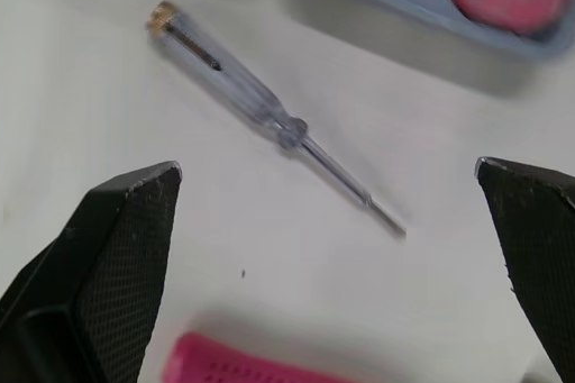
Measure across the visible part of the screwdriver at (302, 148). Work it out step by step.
Physical size: about 12.4 cm
Opposite edges: (152, 13), (398, 235)
Apparent size = sqrt((398 - 152)^2 + (235 - 13)^2) = 331 px
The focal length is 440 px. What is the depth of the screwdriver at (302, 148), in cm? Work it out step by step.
Distance = focal length * physical size / apparent size = 440 * 12.4 / 331 = 16.5 cm
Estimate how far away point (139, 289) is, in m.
0.074
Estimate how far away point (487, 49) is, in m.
0.173
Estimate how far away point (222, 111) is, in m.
0.161
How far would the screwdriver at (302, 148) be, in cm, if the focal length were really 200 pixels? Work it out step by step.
Distance = focal length * physical size / apparent size = 200 * 12.4 / 331 = 7.5 cm
